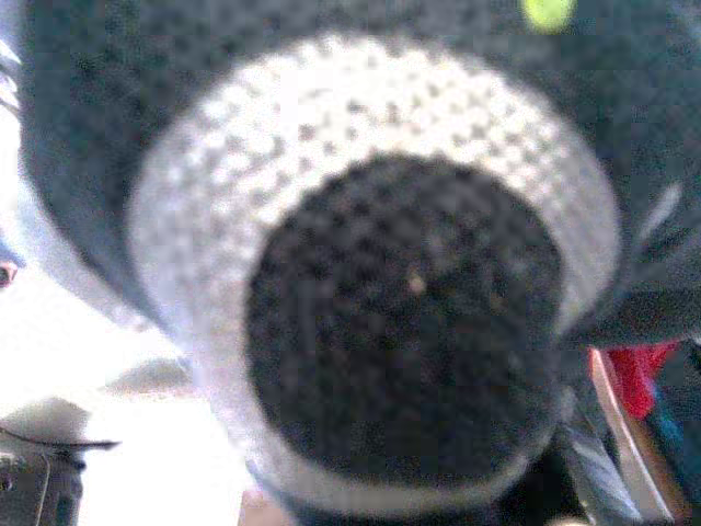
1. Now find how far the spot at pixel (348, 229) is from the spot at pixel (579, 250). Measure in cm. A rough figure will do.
4 cm
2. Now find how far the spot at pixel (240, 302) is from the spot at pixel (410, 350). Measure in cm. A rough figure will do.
3 cm
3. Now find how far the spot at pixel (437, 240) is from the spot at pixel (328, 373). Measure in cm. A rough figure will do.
3 cm
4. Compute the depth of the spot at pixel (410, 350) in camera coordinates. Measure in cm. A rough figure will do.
7 cm
